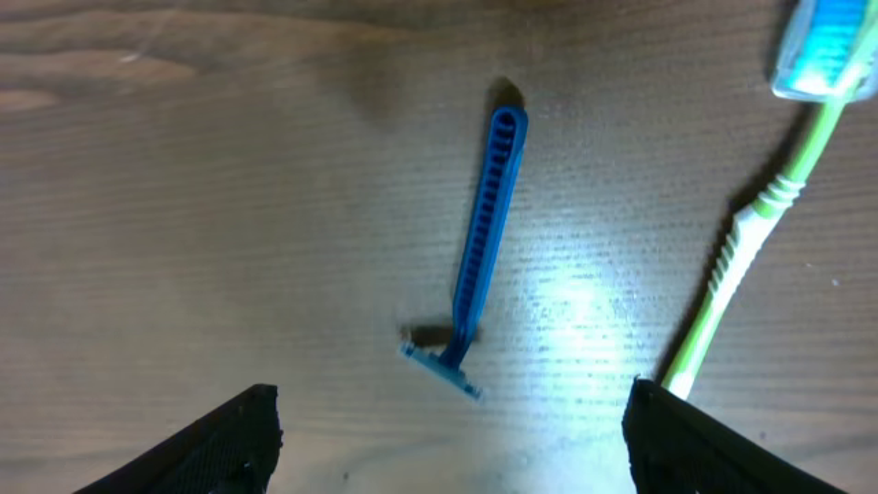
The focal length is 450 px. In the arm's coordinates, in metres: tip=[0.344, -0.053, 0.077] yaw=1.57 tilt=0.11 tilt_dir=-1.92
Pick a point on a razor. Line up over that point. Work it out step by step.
Razor: pixel (483, 235)
Going straight down, the gripper lands at: (463, 251)
Gap right in the image ≈ 0.007 m
Gap up in the image ≈ 0.007 m
Image right, in the arm's axes = (cos(yaw), sin(yaw)) = (cos(1.57), sin(1.57)) = (0.001, 1.000)
Image up, in the arm's axes = (-sin(yaw), cos(yaw)) = (-1.000, 0.001)
Move = gap right × image right + gap up × image up = 0.007 × (0.001, 1.000) + 0.007 × (-1.000, 0.001) = (-0.007, 0.007) m
New position = tip + move = (0.344, -0.053) + (-0.007, 0.007) = (0.337, -0.046) m
Length of the move = √((-0.007)² + 0.007²) = 0.010 m
Already lined up (within 0.02 m)? 0.010 < 0.02, so yes
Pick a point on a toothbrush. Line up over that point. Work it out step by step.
Toothbrush: pixel (742, 254)
Going straight down, the gripper lands at: (463, 251)
Gap right in the image ≈ 0.097 m
Gap up in the image ≈ 0.005 m
Image right, in the arm's axes = (cos(yaw), sin(yaw)) = (cos(1.57), sin(1.57)) = (0.001, 1.000)
Image up, in the arm's axes = (-sin(yaw), cos(yaw)) = (-1.000, 0.001)
Move = gap right × image right + gap up × image up = 0.097 × (0.001, 1.000) + 0.005 × (-1.000, 0.001) = (-0.005, 0.097) m
New position = tip + move = (0.344, -0.053) + (-0.005, 0.097) = (0.339, 0.044) m
Length of the move = √((-0.005)² + 0.097²) = 0.097 m
Already lined up (within 0.02 m)? 0.097 ≥ 0.02, so no
